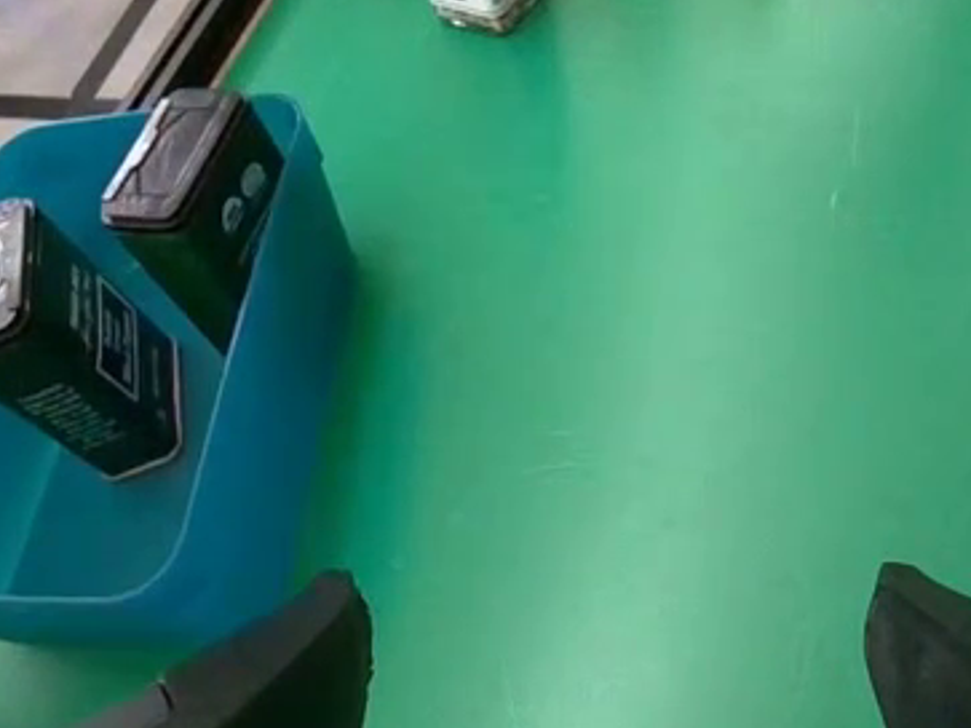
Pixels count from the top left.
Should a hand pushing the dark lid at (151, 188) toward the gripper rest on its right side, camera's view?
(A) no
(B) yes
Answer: (A)
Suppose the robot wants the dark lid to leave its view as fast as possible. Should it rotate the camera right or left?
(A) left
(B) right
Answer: (B)
